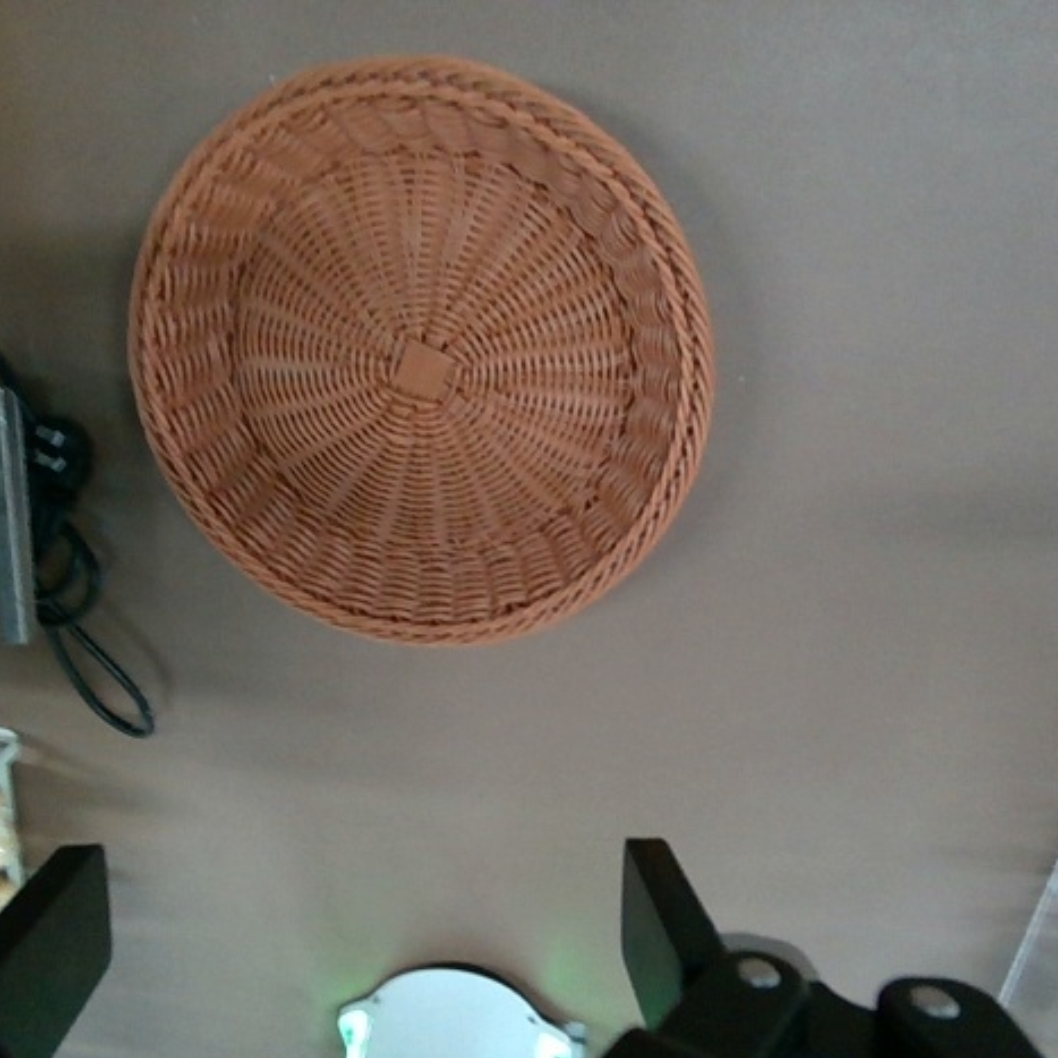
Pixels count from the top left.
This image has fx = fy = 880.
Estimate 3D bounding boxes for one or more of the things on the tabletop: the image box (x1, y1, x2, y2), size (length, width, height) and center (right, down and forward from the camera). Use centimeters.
- round wicker basket: [129, 57, 714, 643]; [28.5, 28.2, 5.7]; [-5.7, -8.1, 46.2] cm

